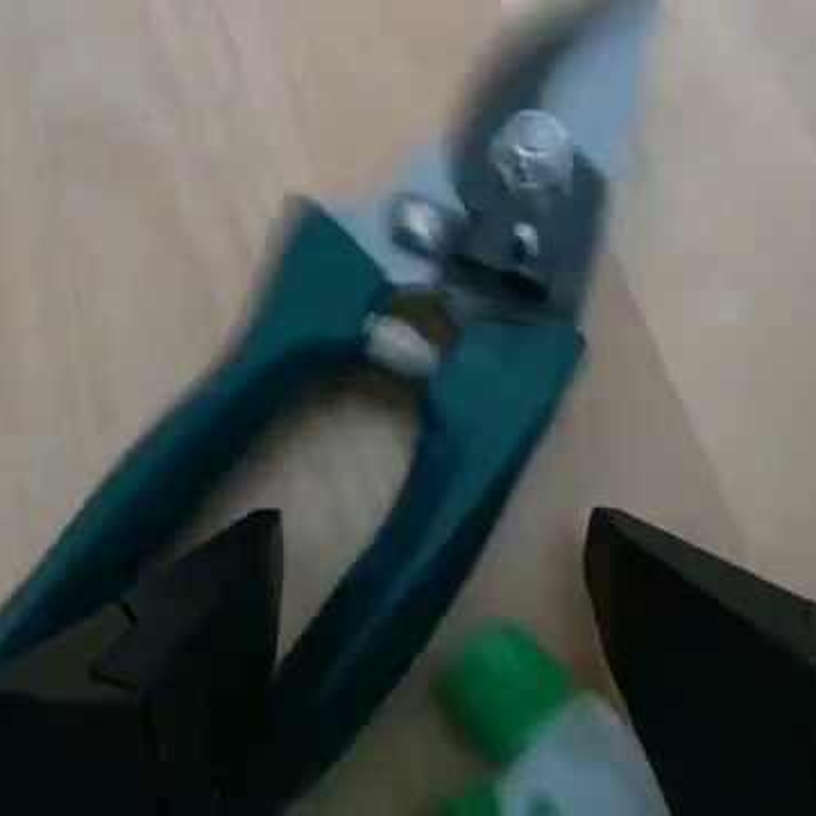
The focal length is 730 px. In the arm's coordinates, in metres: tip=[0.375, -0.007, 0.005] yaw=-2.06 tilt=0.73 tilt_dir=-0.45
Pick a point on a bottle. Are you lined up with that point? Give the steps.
Bottle: pixel (561, 744)
Where the gripper would land if lowered straight down: (430, 536)
Offset right in the picture ≈ 0.016 m
Offset up in the picture ≈ -0.028 m
Picture right, in the arm's axes = (cos(yaw), sin(yaw)) = (cos(-2.06), sin(-2.06)) = (-0.470, -0.883)
Picture up, in the arm's axes = (-sin(yaw), cos(yaw)) = (0.883, -0.470)
Move = offset right × picture right + offset up × picture up = 0.016 × (-0.470, -0.883) + (-0.028) × (0.883, -0.470) = (-0.032, -0.001) m
Goal = tip + move = (0.375, -0.007) + (-0.032, -0.001) = (0.343, -0.008) m
Length of the move = √((-0.032)² + (-0.001)²) = 0.032 m
Lined up (within 0.02 m)? 0.032 ≥ 0.02, so no
